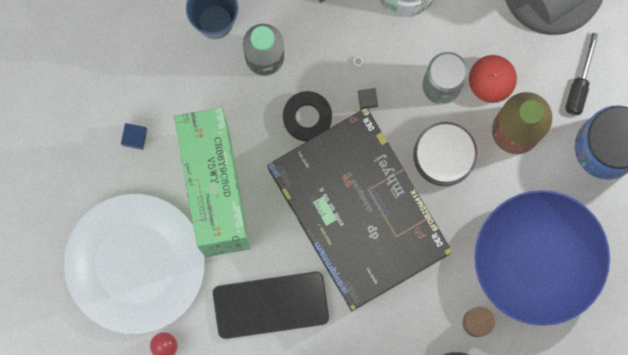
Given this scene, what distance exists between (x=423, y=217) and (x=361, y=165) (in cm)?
10.7

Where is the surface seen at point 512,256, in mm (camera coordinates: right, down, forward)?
(267, 106, 2958)

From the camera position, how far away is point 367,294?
2889mm

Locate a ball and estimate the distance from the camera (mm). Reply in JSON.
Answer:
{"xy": [164, 344], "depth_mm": 2912}

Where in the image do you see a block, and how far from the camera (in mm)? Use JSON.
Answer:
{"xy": [134, 136], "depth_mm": 2946}

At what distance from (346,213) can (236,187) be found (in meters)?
0.217

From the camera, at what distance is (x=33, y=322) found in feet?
9.683

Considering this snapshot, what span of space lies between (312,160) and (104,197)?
0.958ft

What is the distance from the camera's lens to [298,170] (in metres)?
2.904

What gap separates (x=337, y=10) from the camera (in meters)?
2.993

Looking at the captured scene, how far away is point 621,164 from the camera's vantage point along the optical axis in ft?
9.351

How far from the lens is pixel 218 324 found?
294.4cm

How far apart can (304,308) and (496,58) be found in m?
0.422

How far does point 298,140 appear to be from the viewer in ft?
9.763

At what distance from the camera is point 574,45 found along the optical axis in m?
2.990

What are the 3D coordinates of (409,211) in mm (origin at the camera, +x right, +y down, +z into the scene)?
(126, 44, 2899)
